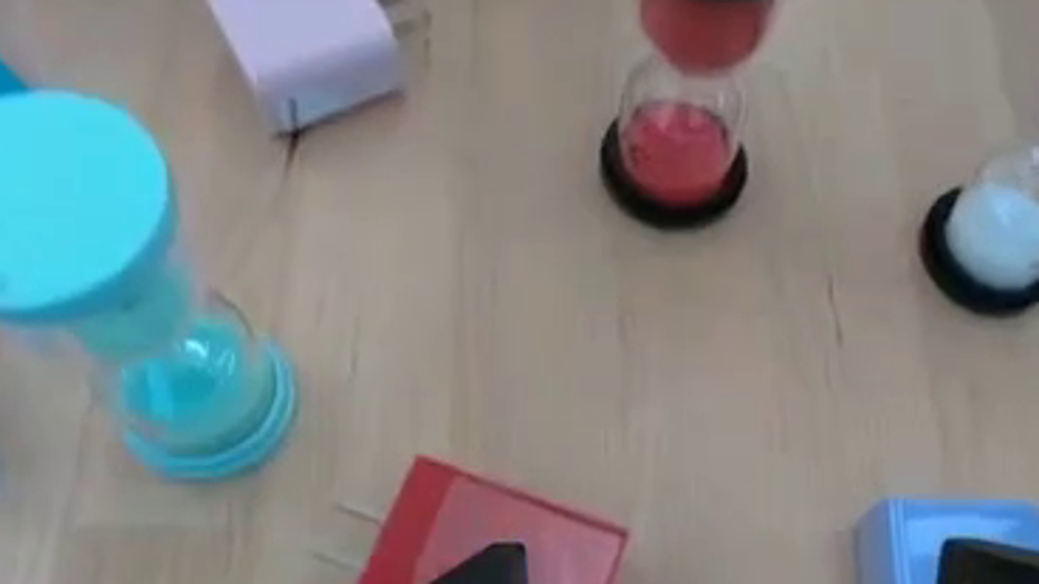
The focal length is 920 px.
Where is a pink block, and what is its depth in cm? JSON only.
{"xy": [320, 38], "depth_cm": 26.3}
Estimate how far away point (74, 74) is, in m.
0.278
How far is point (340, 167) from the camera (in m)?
0.279
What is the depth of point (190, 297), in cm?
19.1
